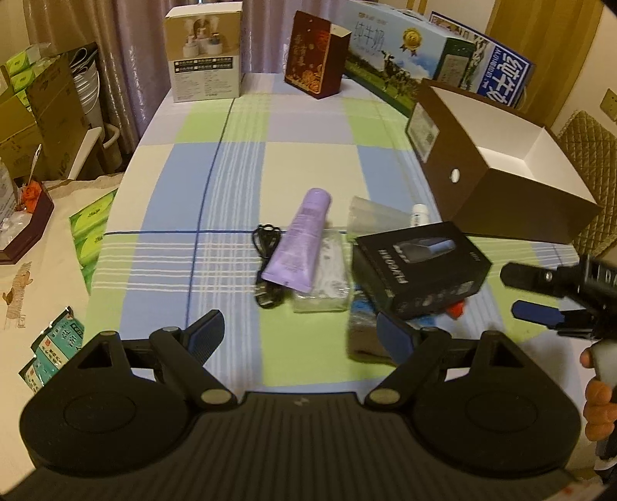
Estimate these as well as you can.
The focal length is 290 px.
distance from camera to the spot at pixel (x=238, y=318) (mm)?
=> 271
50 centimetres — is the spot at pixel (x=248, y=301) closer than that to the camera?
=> yes
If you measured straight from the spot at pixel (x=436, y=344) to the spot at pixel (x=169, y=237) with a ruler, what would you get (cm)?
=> 30.7
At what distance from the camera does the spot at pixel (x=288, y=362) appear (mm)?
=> 251
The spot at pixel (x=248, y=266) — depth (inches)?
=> 12.1
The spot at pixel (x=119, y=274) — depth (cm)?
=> 27.8
